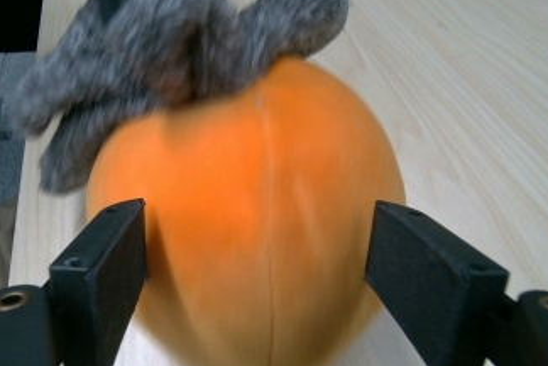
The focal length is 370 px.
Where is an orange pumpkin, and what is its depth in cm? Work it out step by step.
Pixel: (259, 168)
Opposite edges: (202, 104), (327, 363)
Size in the image = sqrt((327 - 202)^2 + (363 - 104)^2) = 288 px
Physical size ≈ 8.7 cm
Depth = focal length * physical size / size in the image = 370 * 8.7 / 288 = 11.2 cm
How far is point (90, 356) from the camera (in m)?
0.067
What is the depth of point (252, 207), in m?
0.099
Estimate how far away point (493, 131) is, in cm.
23.6
